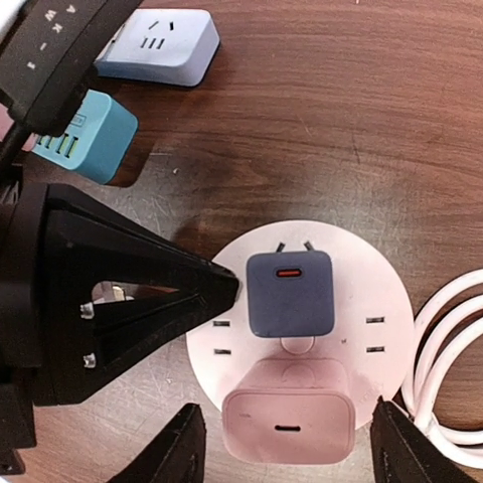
Looking at the image, how far left or right of the fingertips is the plug near [167, 45]? A rough figure will do.
7 cm to the left

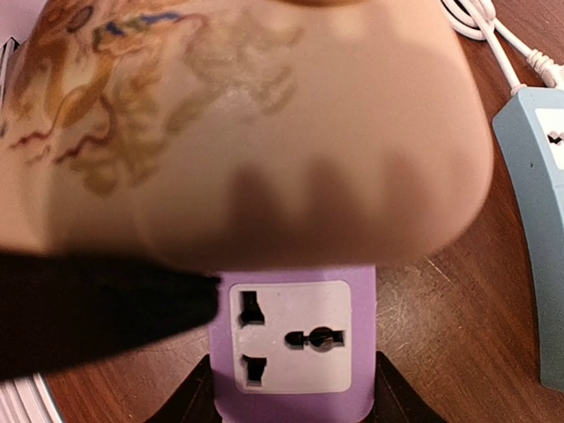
Looking at the image, how far left or right of the fingertips is the teal power strip near [530, 123]? A rough figure will do.
12 cm to the right

